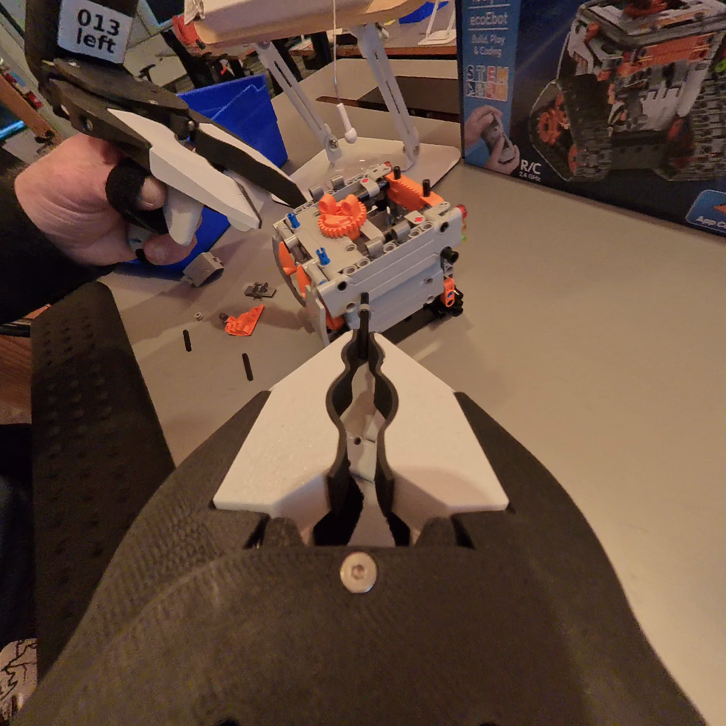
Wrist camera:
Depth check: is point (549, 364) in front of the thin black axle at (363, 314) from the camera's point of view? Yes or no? No
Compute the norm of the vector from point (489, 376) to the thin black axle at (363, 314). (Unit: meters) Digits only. 0.112
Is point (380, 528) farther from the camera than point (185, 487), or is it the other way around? point (380, 528)
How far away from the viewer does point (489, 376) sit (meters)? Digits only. 0.211
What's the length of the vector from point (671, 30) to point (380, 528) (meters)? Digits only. 0.333
